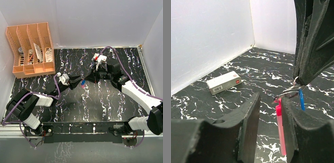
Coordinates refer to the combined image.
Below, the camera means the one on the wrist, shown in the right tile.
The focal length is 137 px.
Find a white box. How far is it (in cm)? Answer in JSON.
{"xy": [223, 82], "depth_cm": 48.4}
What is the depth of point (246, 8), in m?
0.754
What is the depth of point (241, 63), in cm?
67.0
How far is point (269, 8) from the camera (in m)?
0.718
